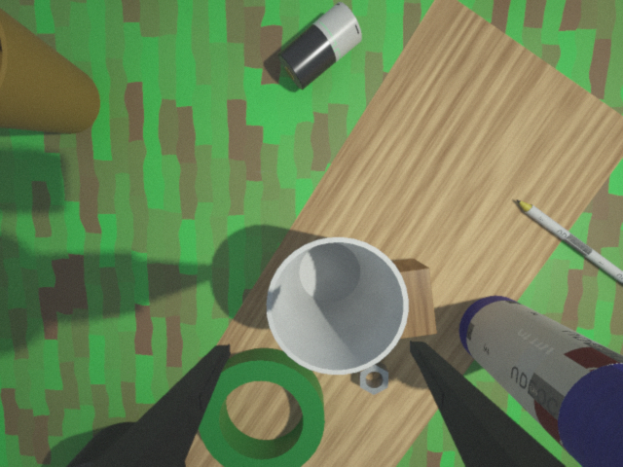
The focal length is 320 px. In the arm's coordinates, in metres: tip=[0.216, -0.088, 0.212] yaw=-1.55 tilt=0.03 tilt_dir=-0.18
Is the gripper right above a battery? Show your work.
Battery: at (320, 45)
Where the gripper would land: (316, 261)
Offset right in the picture: about 0.008 m
Offset up in the picture: about 0.174 m
Picture right, in the arm's axes = (cos(yaw), sin(yaw)) = (cos(-1.55), sin(-1.55)) = (0.021, -1.000)
Picture up, in the arm's axes = (-sin(yaw), cos(yaw)) = (1.000, 0.021)
Move = offset right * picture right + offset up * picture up = 0.008 * (0.021, -1.000) + 0.174 * (1.000, 0.021) = (0.174, -0.004) m
Goal = tip + move = (0.216, -0.088) + (0.174, -0.004) = (0.390, -0.092) m
Distance to move = sqrt(0.174^2 + (-0.004)^2) = 0.174 m
Lined up (within 0.02 m)? 0.174 >= 0.02, so no
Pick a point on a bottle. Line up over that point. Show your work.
Bottle: at (552, 376)
Where the gripper would land: (316, 261)
Offset right in the picture: about 0.138 m
Offset up in the picture: about -0.052 m
Picture right, in the arm's axes = (cos(yaw), sin(yaw)) = (cos(-1.55), sin(-1.55)) = (0.021, -1.000)
Picture up, in the arm's axes = (-sin(yaw), cos(yaw)) = (1.000, 0.021)
Move = offset right * picture right + offset up * picture up = 0.138 * (0.021, -1.000) + (-0.052) * (1.000, 0.021) = (-0.049, -0.139) m
Goal = tip + move = (0.216, -0.088) + (-0.049, -0.139) = (0.167, -0.227) m
Distance to move = sqrt((-0.049)^2 + (-0.139)^2) = 0.147 m
Lined up before moving (within 0.02 m)? 0.147 >= 0.02, so no
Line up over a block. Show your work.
Block: at (418, 298)
Where the gripper would land: (316, 261)
Offset right in the picture: about 0.081 m
Offset up in the picture: about -0.025 m
Picture right, in the arm's axes = (cos(yaw), sin(yaw)) = (cos(-1.55), sin(-1.55)) = (0.021, -1.000)
Picture up, in the arm's axes = (-sin(yaw), cos(yaw)) = (1.000, 0.021)
Move = offset right * picture right + offset up * picture up = 0.081 * (0.021, -1.000) + (-0.025) * (1.000, 0.021) = (-0.023, -0.082) m
Goal = tip + move = (0.216, -0.088) + (-0.023, -0.082) = (0.193, -0.170) m
Distance to move = sqrt((-0.023)^2 + (-0.082)^2) = 0.085 m
Lined up before moving (within 0.02 m)? 0.085 >= 0.02, so no
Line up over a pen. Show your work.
Pen: at (572, 240)
Where the gripper would land: (316, 261)
Offset right in the picture: about 0.227 m
Offset up in the picture: about 0.013 m
Picture right, in the arm's axes = (cos(yaw), sin(yaw)) = (cos(-1.55), sin(-1.55)) = (0.021, -1.000)
Picture up, in the arm's axes = (-sin(yaw), cos(yaw)) = (1.000, 0.021)
Move = offset right * picture right + offset up * picture up = 0.227 * (0.021, -1.000) + 0.013 * (1.000, 0.021) = (0.018, -0.227) m
Goal = tip + move = (0.216, -0.088) + (0.018, -0.227) = (0.234, -0.315) m
Distance to move = sqrt(0.018^2 + (-0.227)^2) = 0.228 m
Lined up before moving (within 0.02 m)? 0.228 >= 0.02, so no
